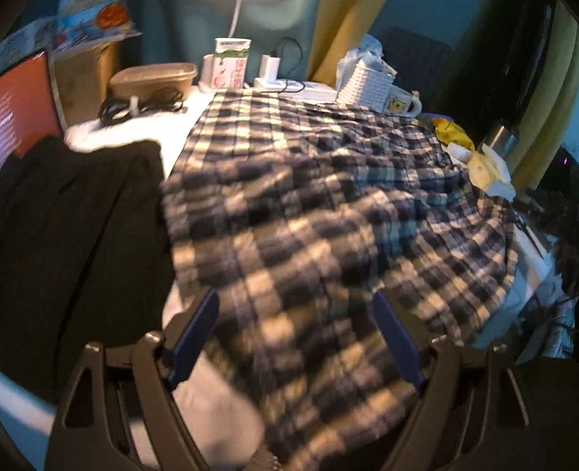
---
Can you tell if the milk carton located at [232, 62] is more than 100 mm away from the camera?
Yes
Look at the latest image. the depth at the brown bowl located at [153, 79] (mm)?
275 mm
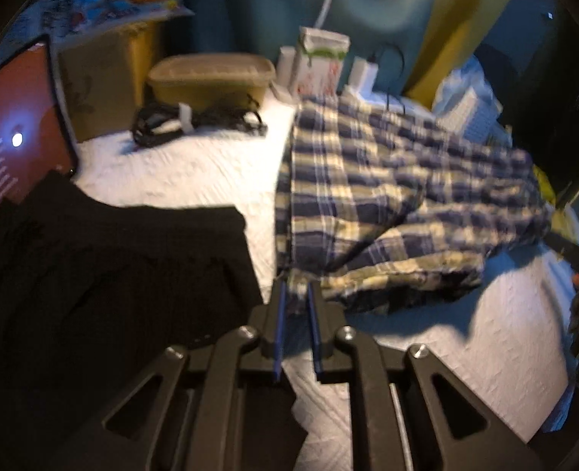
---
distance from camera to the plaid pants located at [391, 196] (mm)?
177 mm
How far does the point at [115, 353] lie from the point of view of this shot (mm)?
90 mm
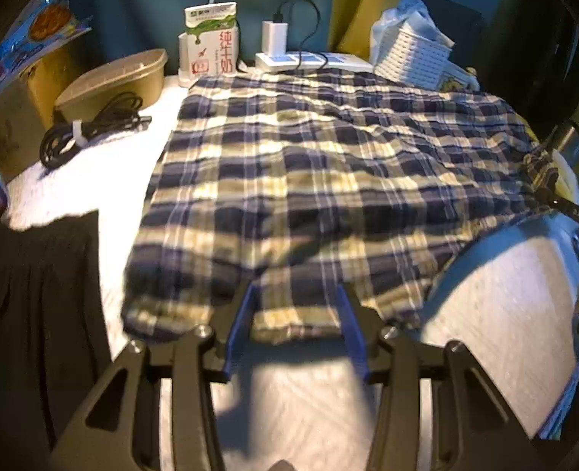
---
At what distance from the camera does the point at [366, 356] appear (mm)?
68 mm
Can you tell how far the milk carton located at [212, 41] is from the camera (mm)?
206 mm
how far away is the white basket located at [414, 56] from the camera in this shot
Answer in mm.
227 mm
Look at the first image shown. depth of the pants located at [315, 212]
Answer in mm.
200 mm
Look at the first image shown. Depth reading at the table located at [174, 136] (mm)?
261 mm
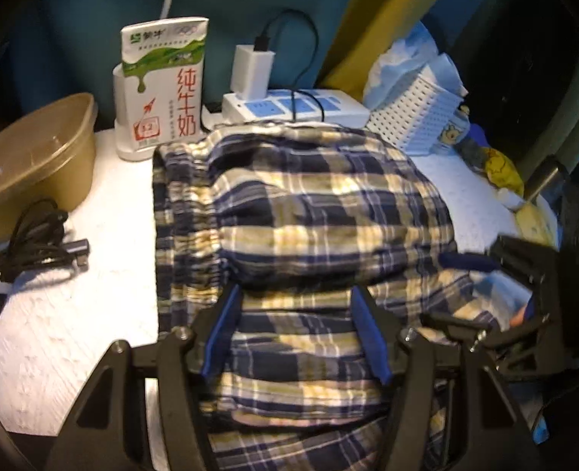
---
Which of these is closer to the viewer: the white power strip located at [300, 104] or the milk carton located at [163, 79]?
The milk carton
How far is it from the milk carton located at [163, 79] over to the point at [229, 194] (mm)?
115 mm
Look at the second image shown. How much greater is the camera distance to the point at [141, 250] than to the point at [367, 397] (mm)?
71 mm
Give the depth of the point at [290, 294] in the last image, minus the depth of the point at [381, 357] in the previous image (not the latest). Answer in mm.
51 mm
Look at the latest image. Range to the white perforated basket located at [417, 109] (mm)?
218 mm
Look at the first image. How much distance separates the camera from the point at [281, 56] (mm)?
401 mm
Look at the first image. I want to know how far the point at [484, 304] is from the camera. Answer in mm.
164 mm
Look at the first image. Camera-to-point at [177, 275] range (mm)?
151 mm
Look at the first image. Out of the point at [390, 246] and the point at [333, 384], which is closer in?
The point at [333, 384]
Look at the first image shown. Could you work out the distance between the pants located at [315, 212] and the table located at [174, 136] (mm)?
215 mm
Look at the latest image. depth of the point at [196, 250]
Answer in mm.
107 mm
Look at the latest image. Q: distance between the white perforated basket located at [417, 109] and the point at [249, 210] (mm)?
244 mm
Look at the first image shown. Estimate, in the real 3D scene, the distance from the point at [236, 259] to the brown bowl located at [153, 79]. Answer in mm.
353 mm
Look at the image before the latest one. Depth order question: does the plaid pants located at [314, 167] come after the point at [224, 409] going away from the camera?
Yes
